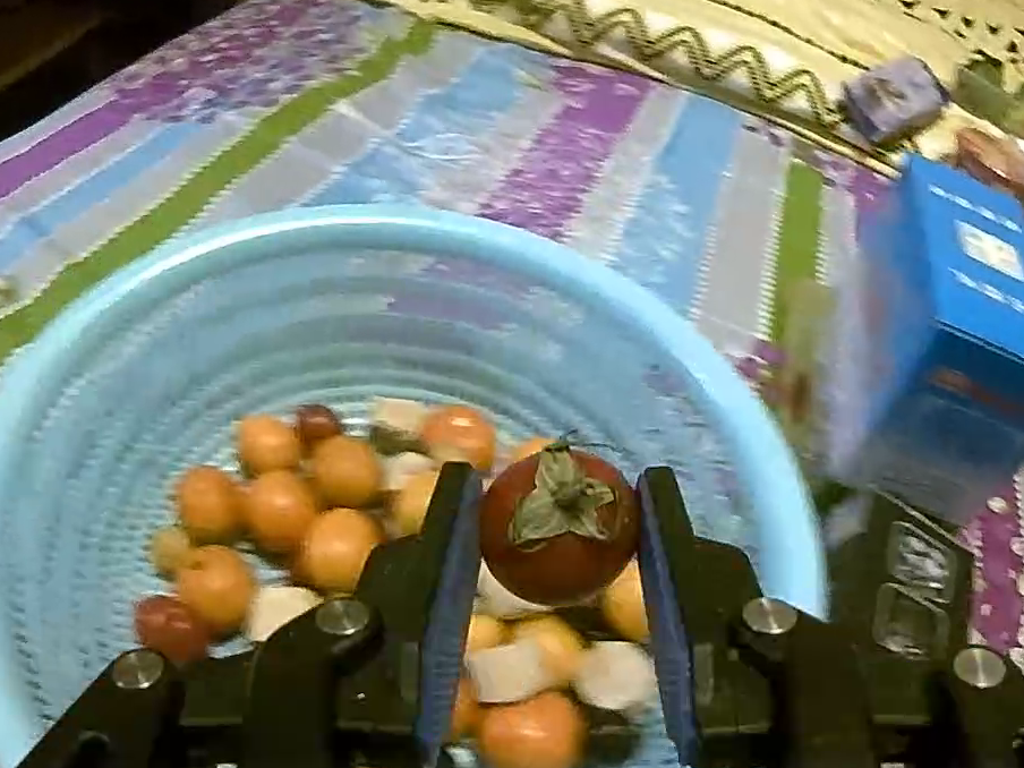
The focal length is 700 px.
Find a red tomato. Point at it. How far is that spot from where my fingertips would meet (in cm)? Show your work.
Where the fingertips would meet: pixel (565, 492), depth ≈ 13.1 cm
Red tomato: pixel (559, 518), depth ≈ 11.3 cm
Forward = object depth - fingertip depth = 11.3 - 13.1 = -1.8 cm
Right of the fingertips ≈ -0.1 cm
Down from the fingertips ≈ 0.0 cm
Total distance = sqrt(forward^2 + right^2 + down^2) = sqrt((-1.8)^2 + (-0.1)^2 + 0.0^2) = 1.8 cm
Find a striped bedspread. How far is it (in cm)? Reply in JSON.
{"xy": [295, 99], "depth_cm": 60.9}
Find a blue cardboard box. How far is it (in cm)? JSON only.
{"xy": [955, 359], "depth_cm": 24.2}
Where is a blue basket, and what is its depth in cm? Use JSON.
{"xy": [351, 304], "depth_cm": 36.6}
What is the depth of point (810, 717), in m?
0.062
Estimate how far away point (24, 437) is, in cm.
22.1
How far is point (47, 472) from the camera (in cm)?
23.3
